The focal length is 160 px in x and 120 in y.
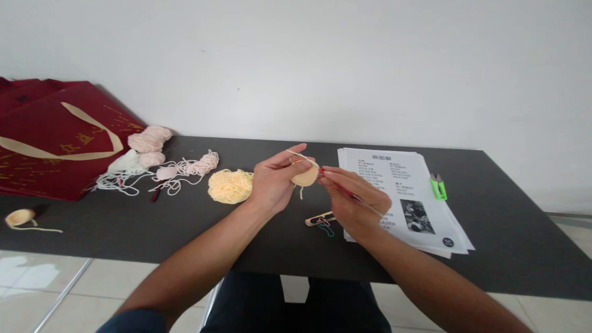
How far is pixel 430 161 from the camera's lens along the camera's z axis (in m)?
0.50

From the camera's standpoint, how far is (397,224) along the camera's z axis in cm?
34.4

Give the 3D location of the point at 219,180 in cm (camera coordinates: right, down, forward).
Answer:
(-16.3, 4.1, 33.2)

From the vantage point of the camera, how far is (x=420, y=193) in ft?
1.29

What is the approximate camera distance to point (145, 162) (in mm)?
372

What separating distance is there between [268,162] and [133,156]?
0.41m

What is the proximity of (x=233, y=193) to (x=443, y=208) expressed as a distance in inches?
17.84

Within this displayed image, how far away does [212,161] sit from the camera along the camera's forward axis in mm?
395

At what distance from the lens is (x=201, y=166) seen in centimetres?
38.0

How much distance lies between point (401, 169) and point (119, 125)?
75.8 cm

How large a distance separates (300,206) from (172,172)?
0.34 metres

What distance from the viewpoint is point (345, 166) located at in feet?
1.43

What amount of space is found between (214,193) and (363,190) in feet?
0.92

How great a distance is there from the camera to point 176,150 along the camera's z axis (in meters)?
0.49

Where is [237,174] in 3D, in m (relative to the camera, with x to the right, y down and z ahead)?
(-0.135, 0.024, 0.360)

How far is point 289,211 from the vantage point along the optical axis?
1.241 feet

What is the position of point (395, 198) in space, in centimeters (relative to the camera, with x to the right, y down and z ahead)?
(22.4, 9.5, 38.1)
